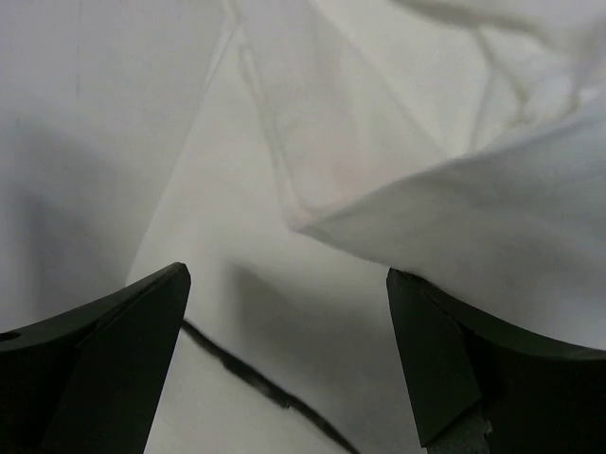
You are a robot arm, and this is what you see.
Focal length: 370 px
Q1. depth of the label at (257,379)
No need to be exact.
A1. 20 cm

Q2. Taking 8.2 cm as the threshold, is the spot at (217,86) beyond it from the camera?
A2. yes

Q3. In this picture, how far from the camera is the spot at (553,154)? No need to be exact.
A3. 14 cm

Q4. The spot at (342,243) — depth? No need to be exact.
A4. 17 cm

